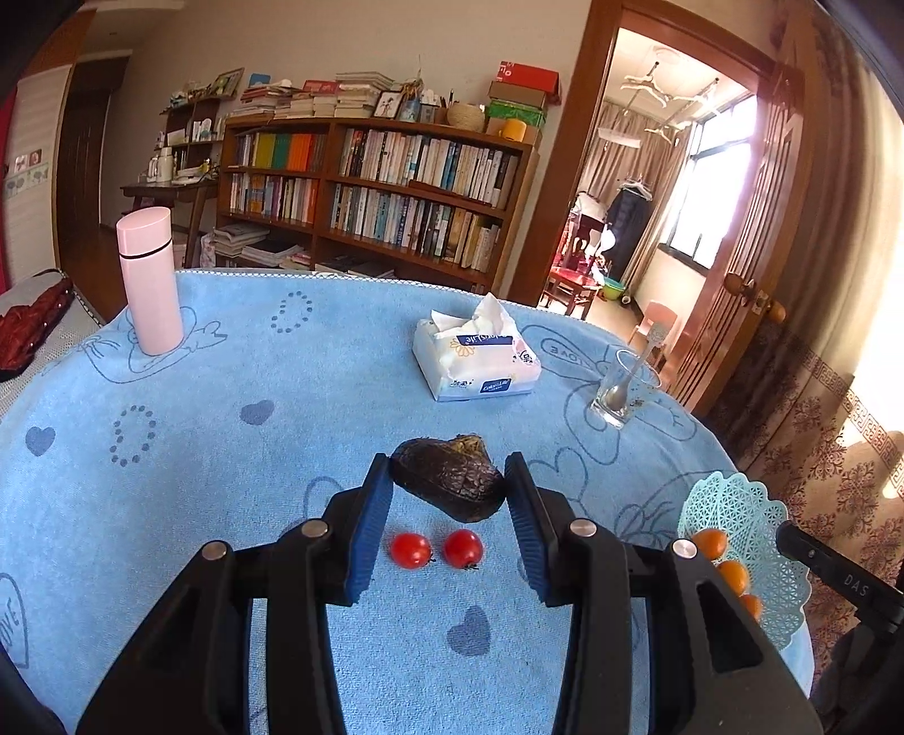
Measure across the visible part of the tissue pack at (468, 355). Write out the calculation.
Actual size ≈ 12.1 cm
Endpoints: (422, 370), (522, 339)
Apparent size = √((522 − 422)² + (370 − 339)²) = 105 px
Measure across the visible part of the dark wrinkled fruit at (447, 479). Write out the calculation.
Actual size ≈ 2.5 cm
Endpoints: (444, 440), (450, 515)
Apparent size = √((450 − 444)² + (515 − 440)²) = 75 px
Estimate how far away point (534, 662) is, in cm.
16.7
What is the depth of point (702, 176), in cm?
273.6
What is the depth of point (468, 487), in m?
0.10
